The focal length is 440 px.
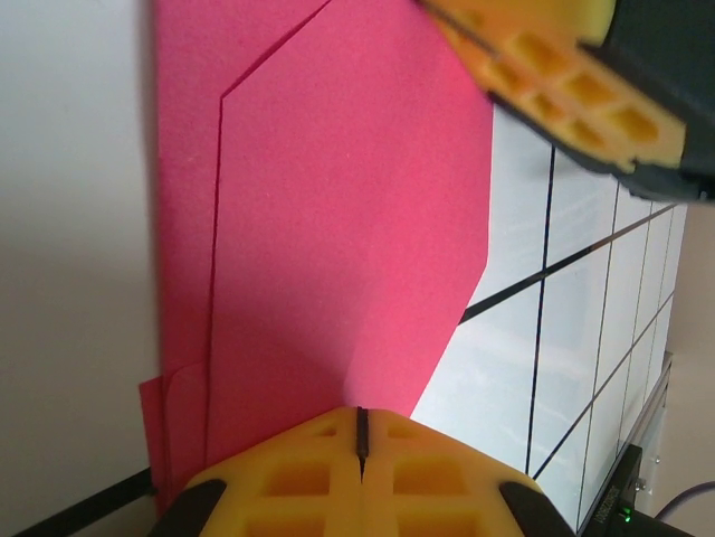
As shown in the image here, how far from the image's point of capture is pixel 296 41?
0.072 metres

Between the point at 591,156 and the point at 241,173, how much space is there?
88 mm

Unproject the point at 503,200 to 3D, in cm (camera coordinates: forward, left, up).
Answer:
(13.7, -4.6, 2.2)

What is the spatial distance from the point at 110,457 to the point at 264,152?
5.0cm

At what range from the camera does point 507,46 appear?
0.279 ft

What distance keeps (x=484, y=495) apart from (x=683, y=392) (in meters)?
0.636

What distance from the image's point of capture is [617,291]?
0.893 feet

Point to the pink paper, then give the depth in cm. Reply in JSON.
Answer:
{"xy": [335, 224], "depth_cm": 8.5}

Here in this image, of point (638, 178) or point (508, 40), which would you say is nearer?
point (508, 40)

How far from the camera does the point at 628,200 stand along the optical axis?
25.8 centimetres

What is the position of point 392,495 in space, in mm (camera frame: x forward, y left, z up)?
(61, -5, -31)

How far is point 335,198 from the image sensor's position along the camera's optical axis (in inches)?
3.32

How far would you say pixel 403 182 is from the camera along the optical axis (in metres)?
0.099

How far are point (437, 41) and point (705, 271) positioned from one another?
556 millimetres

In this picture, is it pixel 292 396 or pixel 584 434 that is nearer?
pixel 292 396

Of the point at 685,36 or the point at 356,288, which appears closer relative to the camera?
the point at 685,36

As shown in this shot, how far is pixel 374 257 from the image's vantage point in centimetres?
9.5

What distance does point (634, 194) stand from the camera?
0.386ft
